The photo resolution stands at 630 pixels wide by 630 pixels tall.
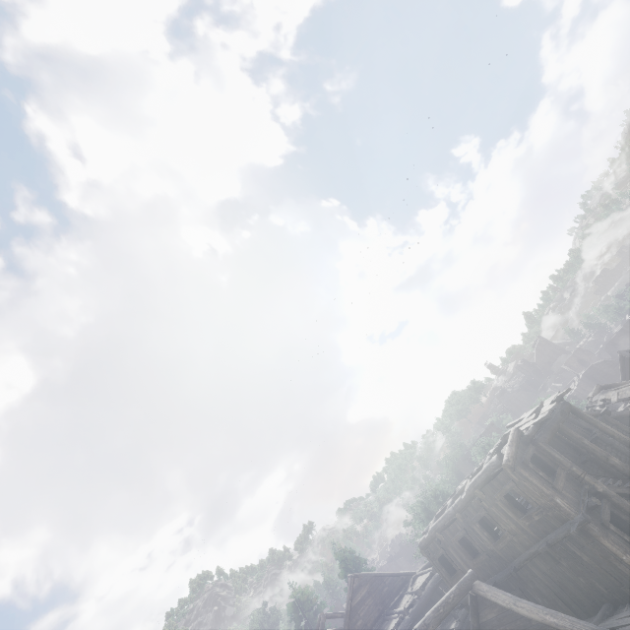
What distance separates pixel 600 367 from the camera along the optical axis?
51719 mm

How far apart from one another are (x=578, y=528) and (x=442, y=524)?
6641 mm

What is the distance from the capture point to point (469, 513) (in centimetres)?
1493

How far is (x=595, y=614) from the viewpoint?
38.0 feet

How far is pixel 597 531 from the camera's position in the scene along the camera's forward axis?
11.1m

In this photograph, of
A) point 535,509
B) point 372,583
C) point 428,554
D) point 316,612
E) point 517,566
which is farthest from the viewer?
point 316,612

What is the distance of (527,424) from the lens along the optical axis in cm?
1503

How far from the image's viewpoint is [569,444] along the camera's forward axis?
17156 mm

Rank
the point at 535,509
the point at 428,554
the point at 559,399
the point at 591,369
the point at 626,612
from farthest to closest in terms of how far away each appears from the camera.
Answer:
the point at 591,369 → the point at 428,554 → the point at 559,399 → the point at 535,509 → the point at 626,612

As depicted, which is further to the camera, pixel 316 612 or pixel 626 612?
pixel 316 612

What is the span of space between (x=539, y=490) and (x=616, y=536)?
2.46 metres

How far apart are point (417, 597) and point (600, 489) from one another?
16.3 metres

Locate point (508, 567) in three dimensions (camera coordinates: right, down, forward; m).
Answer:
(8.50, 11.09, 13.84)

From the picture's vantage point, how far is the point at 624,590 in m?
10.8

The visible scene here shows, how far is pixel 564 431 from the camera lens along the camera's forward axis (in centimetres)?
1495

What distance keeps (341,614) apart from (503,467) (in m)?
27.4

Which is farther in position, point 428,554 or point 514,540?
point 428,554

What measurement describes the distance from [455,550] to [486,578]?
1.57m

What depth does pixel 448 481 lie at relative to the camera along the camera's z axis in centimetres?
4791

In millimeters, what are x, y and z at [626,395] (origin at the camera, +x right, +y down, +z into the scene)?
(22022, 5671, 22266)

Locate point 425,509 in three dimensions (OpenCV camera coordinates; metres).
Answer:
(10.44, 18.33, 29.70)

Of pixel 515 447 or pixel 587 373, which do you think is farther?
pixel 587 373

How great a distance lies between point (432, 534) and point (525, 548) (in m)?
4.91
